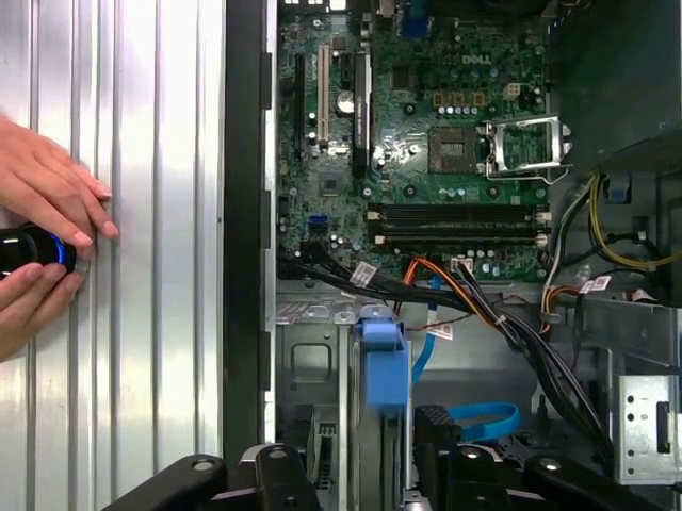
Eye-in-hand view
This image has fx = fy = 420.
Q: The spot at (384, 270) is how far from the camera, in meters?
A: roughly 0.378m
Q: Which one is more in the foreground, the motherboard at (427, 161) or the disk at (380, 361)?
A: the disk
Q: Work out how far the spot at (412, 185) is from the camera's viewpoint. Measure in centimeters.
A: roughly 38.0cm
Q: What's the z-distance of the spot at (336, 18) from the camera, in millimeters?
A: roughly 383mm
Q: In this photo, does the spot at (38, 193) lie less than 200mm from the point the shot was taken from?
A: no
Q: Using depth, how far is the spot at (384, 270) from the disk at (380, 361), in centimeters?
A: roughly 16.2cm
